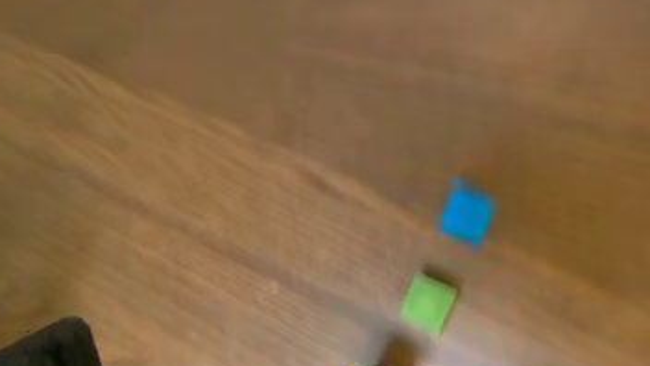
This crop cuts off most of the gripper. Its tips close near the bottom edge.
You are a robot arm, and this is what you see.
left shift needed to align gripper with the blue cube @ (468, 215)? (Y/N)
N
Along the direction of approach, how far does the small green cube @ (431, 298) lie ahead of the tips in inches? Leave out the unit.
7.9
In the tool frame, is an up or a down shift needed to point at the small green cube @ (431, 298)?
down
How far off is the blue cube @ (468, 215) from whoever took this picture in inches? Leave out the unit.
14.2
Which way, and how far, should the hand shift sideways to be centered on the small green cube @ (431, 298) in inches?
right: 1.0
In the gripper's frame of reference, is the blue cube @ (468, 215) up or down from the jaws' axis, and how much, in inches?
down: 4.8
